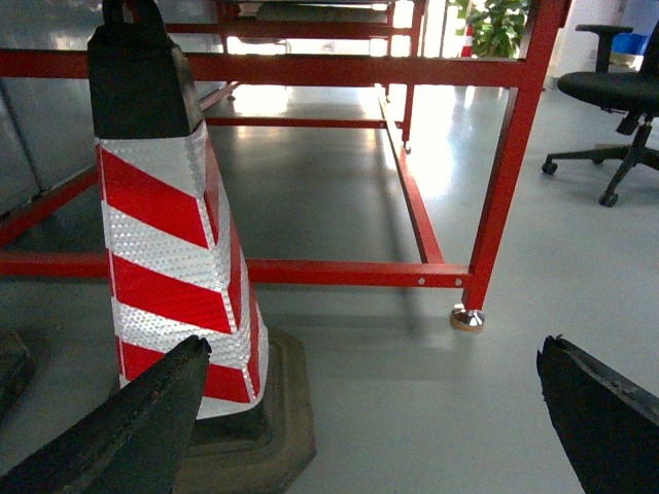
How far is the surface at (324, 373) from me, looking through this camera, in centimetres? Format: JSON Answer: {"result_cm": 85.3}
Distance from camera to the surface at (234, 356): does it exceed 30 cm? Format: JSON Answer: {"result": true}
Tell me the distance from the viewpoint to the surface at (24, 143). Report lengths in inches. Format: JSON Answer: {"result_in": 51.4}
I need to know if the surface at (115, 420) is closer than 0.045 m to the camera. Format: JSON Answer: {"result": false}
